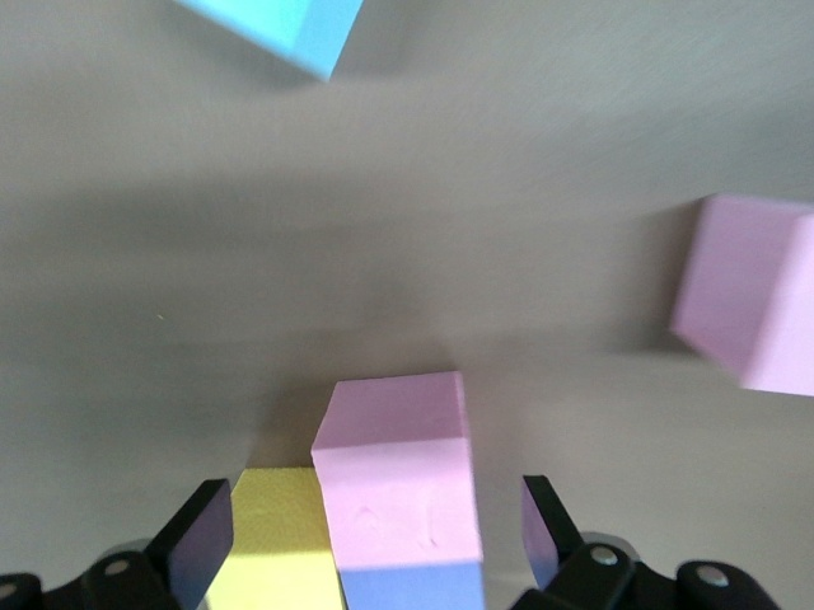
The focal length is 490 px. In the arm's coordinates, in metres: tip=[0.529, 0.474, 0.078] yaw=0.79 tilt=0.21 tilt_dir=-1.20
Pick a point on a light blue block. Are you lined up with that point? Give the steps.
Light blue block: at (453, 585)
Where the gripper would land: (388, 433)
Gap right in the picture ≈ 0.027 m
Gap up in the picture ≈ -0.071 m
Picture right, in the arm's axes = (cos(yaw), sin(yaw)) = (cos(0.79), sin(0.79)) = (0.704, 0.710)
Picture up, in the arm's axes = (-sin(yaw), cos(yaw)) = (-0.710, 0.704)
Move = gap right × picture right + gap up × picture up = 0.027 × (0.704, 0.710) + (-0.071) × (-0.710, 0.704) = (0.069, -0.031) m
Goal = tip + move = (0.529, 0.474) + (0.069, -0.031) = (0.598, 0.443) m
Distance to move = √(0.069² + (-0.031)²) = 0.076 m
Lined up (within 0.02 m)? 0.076 ≥ 0.02, so no
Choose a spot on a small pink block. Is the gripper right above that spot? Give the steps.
Small pink block: at (744, 310)
Where the gripper would land: (388, 433)
Gap right in the picture ≈ 0.130 m
Gap up in the picture ≈ 0.050 m
Picture right, in the arm's axes = (cos(yaw), sin(yaw)) = (cos(0.79), sin(0.79)) = (0.704, 0.710)
Picture up, in the arm's axes = (-sin(yaw), cos(yaw)) = (-0.710, 0.704)
Move = gap right × picture right + gap up × picture up = 0.130 × (0.704, 0.710) + 0.050 × (-0.710, 0.704) = (0.056, 0.128) m
Goal = tip + move = (0.529, 0.474) + (0.056, 0.128) = (0.585, 0.602) m
Distance to move = √(0.056² + 0.128²) = 0.140 m
Lined up (within 0.02 m)? 0.140 ≥ 0.02, so no
